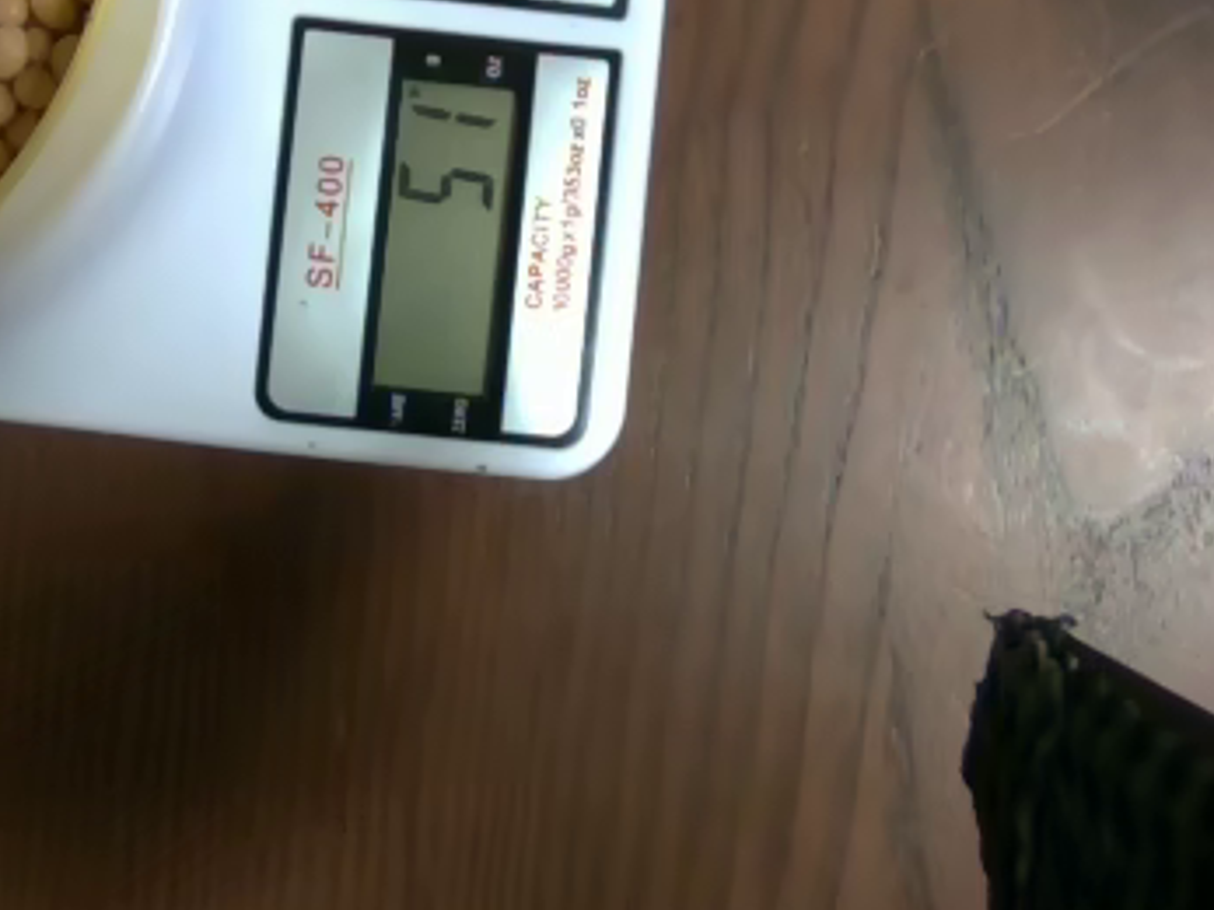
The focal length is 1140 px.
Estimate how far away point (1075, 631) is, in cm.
19.6
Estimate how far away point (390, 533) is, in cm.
20.9
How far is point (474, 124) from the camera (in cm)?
19.7
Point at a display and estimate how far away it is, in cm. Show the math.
Pixel: (446, 222)
Endpoints: (428, 394), (458, 84)
Size in the image = sqrt((458 - 428)^2 + (394 - 84)^2) = 311 px
Actual size ≈ 5.4 cm
Depth = focal length * actual size / size in the image = 1140 * 5.4 / 311 = 19.8 cm
